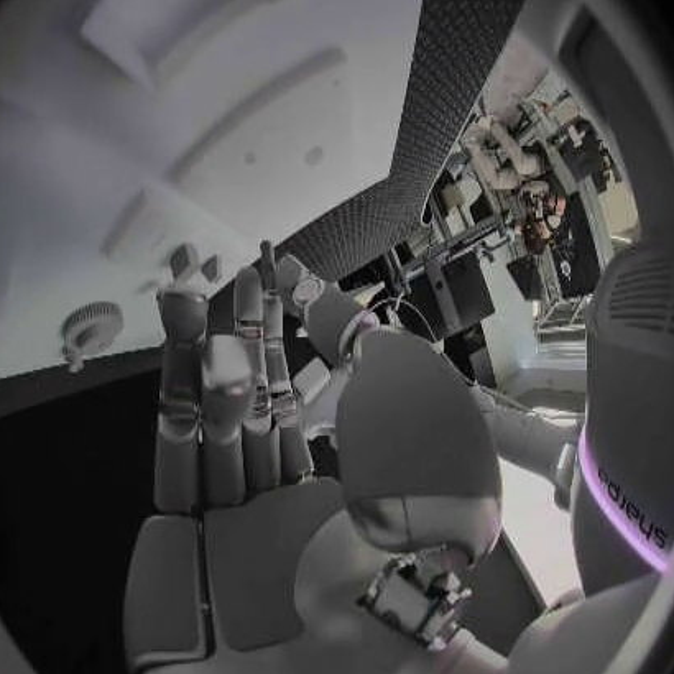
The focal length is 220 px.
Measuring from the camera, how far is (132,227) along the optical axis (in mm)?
97

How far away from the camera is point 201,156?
0.315 ft

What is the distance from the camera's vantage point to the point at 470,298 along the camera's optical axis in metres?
1.104

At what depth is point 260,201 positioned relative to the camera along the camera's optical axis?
16.5cm

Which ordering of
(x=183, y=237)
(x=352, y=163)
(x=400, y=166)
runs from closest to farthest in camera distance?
(x=183, y=237)
(x=352, y=163)
(x=400, y=166)

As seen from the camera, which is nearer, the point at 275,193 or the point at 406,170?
the point at 275,193

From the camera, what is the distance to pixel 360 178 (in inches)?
8.55

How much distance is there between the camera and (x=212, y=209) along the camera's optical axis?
0.453 ft

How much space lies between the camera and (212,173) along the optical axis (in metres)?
0.111

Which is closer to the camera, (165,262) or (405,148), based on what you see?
(165,262)

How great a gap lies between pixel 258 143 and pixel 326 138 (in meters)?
0.052

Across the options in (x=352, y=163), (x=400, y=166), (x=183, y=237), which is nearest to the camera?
(x=183, y=237)

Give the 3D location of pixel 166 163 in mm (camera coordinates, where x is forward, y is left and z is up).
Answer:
(84, 89, 77)

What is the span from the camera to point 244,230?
189 millimetres

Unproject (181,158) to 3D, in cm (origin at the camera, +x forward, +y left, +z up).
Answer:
(8.8, 8.2, 8.0)

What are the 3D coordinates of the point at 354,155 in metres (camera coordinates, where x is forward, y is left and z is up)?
(0.174, -0.018, 0.129)

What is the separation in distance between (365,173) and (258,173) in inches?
4.83

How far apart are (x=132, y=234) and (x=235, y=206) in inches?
3.13

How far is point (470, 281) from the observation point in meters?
1.106

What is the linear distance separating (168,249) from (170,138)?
0.284 feet

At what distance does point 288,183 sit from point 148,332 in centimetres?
23.8

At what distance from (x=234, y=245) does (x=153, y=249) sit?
0.082 m
